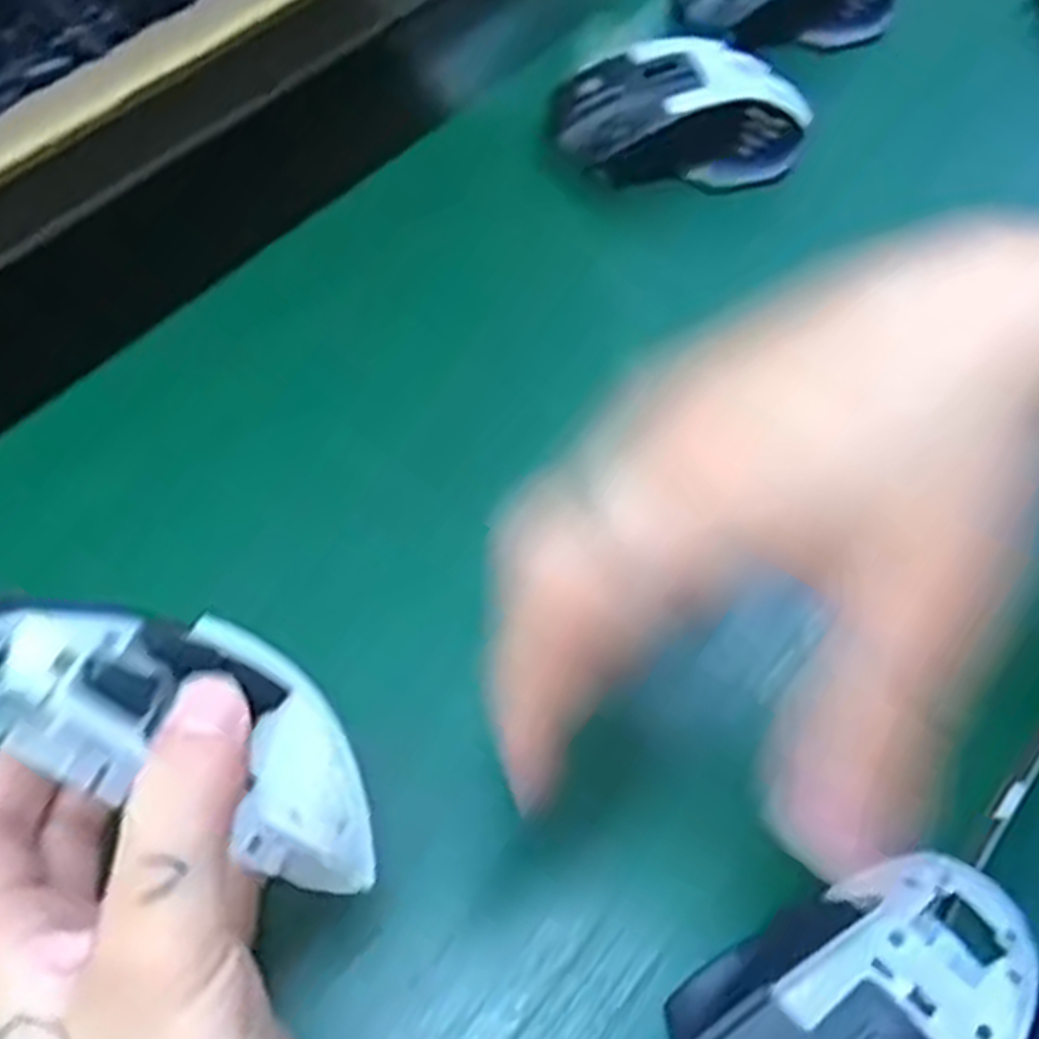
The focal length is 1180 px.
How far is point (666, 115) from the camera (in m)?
0.489
